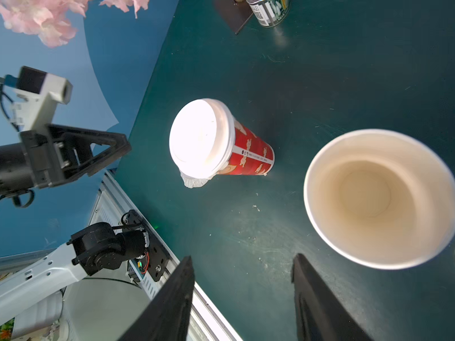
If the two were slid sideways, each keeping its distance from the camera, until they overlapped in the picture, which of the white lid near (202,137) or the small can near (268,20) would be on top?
the white lid

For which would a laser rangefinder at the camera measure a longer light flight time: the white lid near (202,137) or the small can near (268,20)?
the small can

